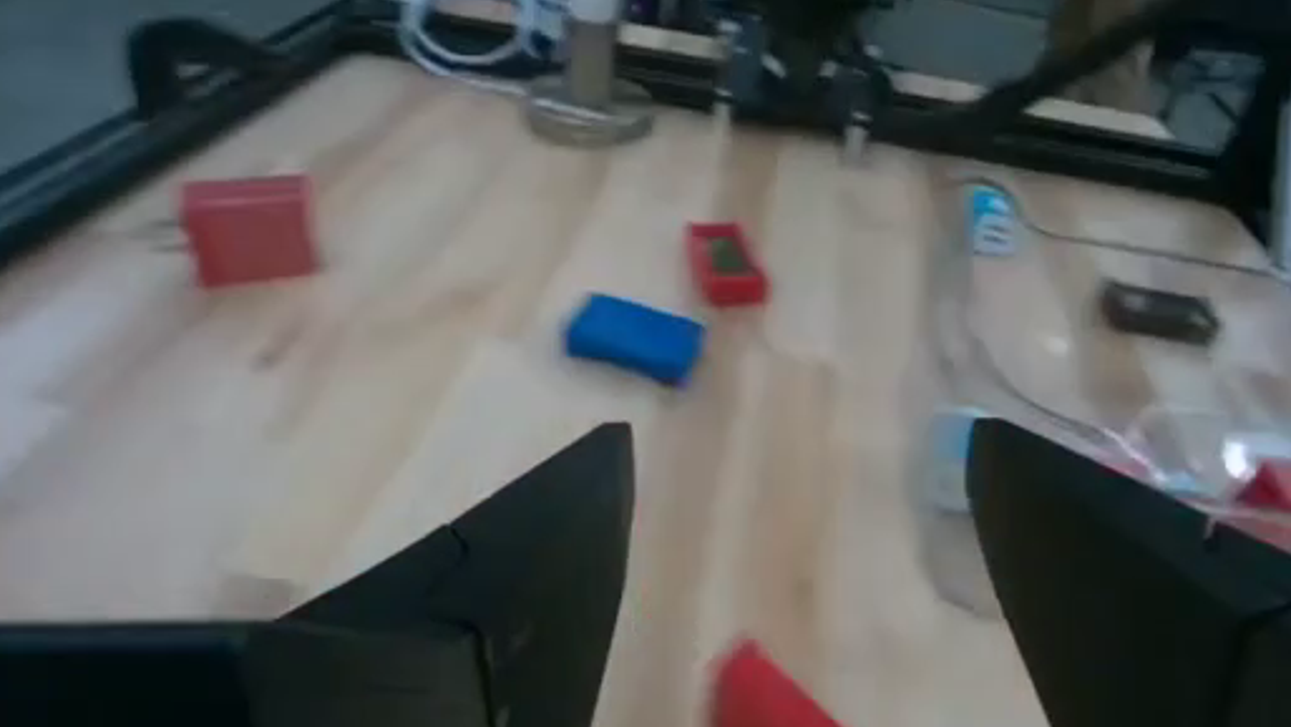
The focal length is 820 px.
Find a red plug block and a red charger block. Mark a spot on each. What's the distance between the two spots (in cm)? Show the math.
Red plug block: at (773, 723), depth ≈ 23.2 cm
Red charger block: at (242, 215), depth ≈ 38.9 cm
Difference in the image plane ≈ 29.8 cm
Depth difference = 38.9 − 23.2 = 15.7 cm
Total distance = √(difference in the image plane² + depth difference²) = √(29.8² + 15.7²) = 33.7 cm
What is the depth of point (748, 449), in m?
0.364
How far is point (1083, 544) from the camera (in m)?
0.078
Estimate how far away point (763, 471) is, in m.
0.355
